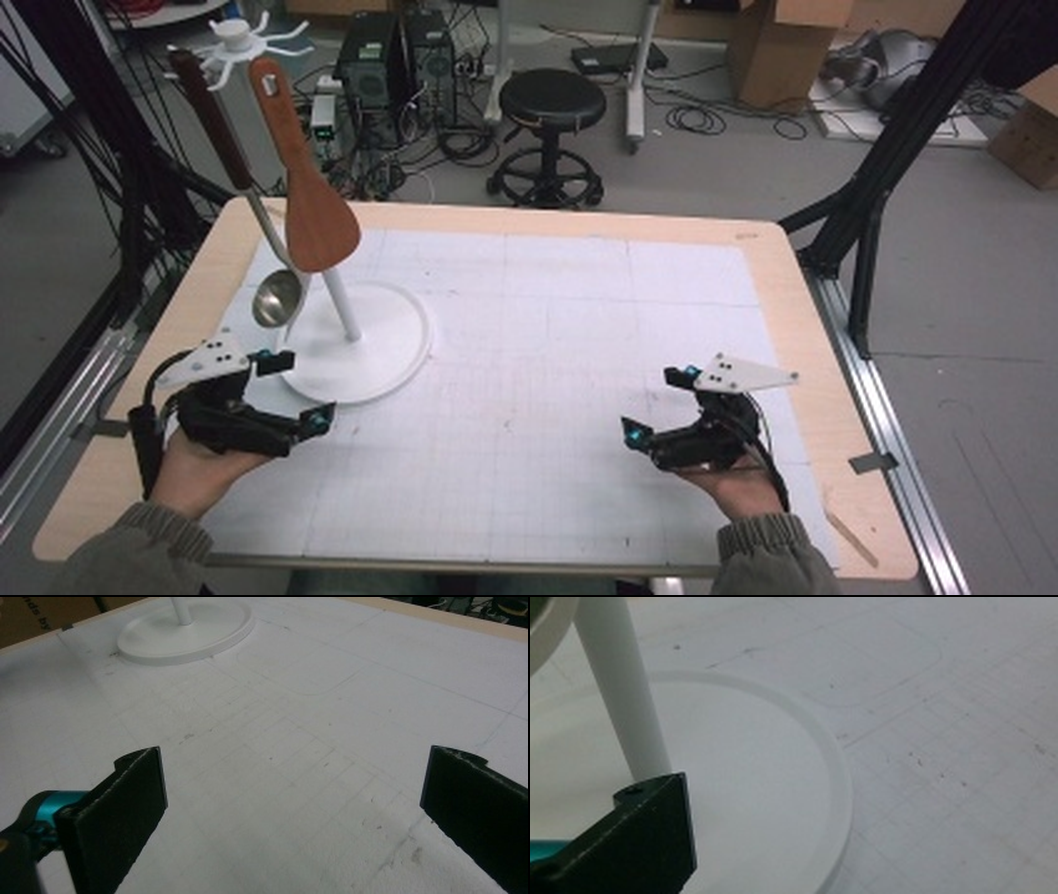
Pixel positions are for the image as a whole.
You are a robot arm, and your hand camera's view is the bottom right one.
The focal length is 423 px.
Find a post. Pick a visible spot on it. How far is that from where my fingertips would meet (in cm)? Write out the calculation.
Where the fingertips would meet: at (888, 794), depth ≈ 11.4 cm
Post: at (620, 681), depth ≈ 16.5 cm
Forward = object depth - fingertip depth = 16.5 - 11.4 = 5.1 cm
Right of the fingertips ≈ -10.1 cm
Down from the fingertips ≈ -4.1 cm
Distance = √(forward² + right² + down²) = √(5.1² + (-10.1)² + (-4.1)²) = 12.0 cm
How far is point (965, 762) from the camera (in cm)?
27.6
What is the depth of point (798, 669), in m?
0.326
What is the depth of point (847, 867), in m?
0.212
